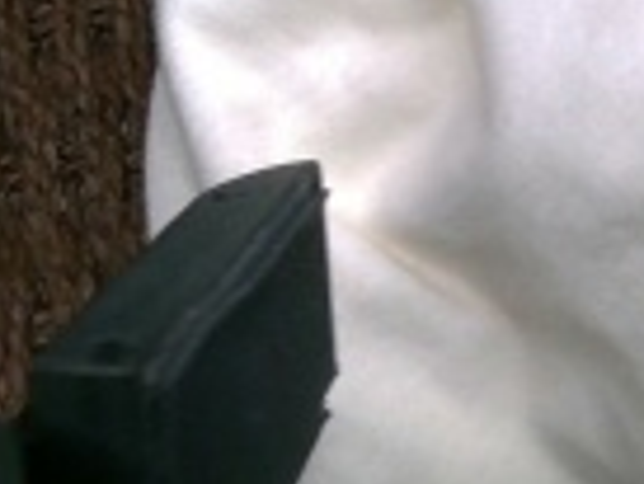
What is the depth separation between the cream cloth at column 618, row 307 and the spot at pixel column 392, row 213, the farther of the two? Approximately 21 mm
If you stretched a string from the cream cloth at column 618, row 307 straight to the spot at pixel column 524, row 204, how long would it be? Approximately 16 mm
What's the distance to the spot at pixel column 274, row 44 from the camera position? Approximately 141 mm
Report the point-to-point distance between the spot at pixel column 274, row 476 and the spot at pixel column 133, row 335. Approximately 21 mm
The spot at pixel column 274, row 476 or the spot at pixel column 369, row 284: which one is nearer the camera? The spot at pixel column 274, row 476
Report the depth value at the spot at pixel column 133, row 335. Approximately 73 mm
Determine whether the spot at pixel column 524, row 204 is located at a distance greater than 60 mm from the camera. Yes
